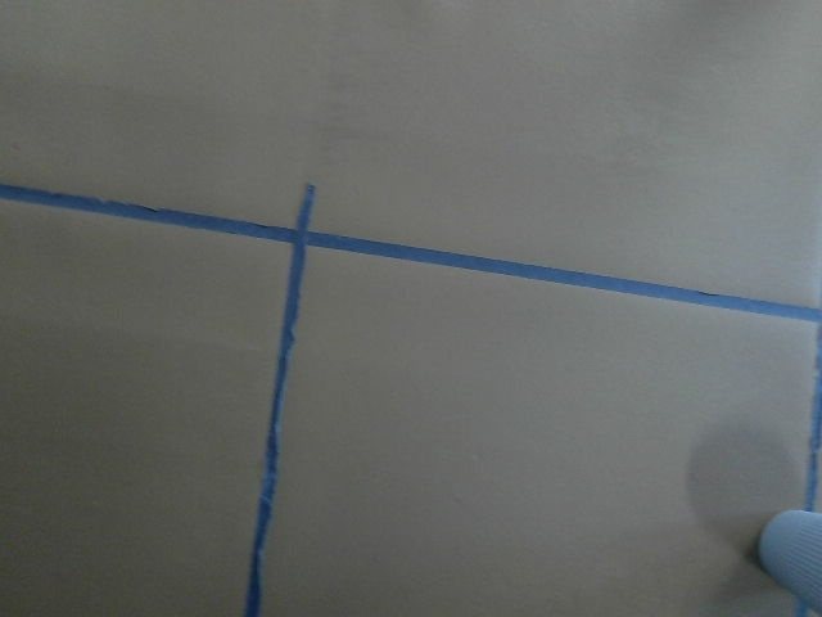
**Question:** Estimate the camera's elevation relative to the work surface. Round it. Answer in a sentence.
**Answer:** It's 0.42 m up.

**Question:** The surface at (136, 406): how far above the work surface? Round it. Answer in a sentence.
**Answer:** Its height is 0.00 m.

